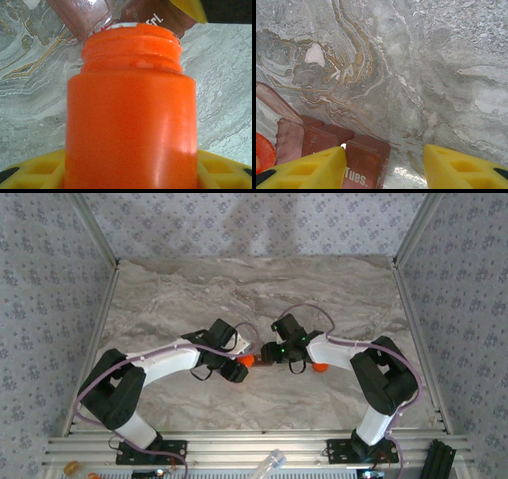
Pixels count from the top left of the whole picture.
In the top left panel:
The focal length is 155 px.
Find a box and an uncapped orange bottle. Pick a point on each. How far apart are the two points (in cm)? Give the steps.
Box: pixel (157, 17), depth ≈ 10.0 cm
Uncapped orange bottle: pixel (131, 130), depth ≈ 5.0 cm
Difference in the image plane ≈ 6.4 cm
Depth difference = 10.0 - 5.0 = 5.0 cm
Total distance = √(difference in the image plane² + depth difference²) = √(6.4² + 5.0²) = 8.1 cm
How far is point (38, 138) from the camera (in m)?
0.108
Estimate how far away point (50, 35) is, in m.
0.105
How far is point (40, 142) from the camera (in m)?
0.109
